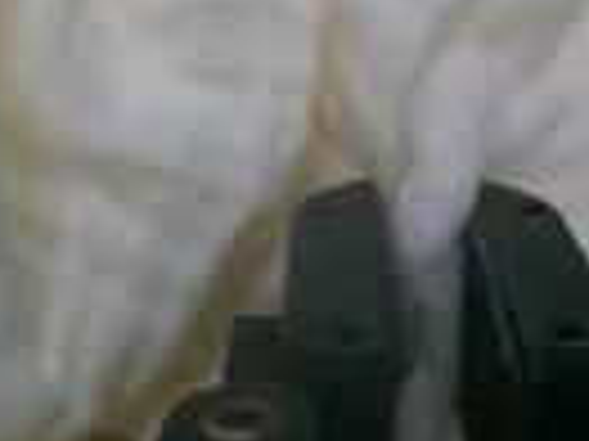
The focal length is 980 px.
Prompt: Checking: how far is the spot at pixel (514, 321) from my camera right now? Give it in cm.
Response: 8 centimetres

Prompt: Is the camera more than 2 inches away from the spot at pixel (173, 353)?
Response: yes

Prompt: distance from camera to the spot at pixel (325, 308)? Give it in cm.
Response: 8 centimetres

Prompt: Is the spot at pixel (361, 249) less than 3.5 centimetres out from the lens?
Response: no

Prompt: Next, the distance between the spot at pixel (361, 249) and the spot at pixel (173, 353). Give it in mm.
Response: 22 millimetres

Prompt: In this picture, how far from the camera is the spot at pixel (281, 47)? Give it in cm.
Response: 10 centimetres

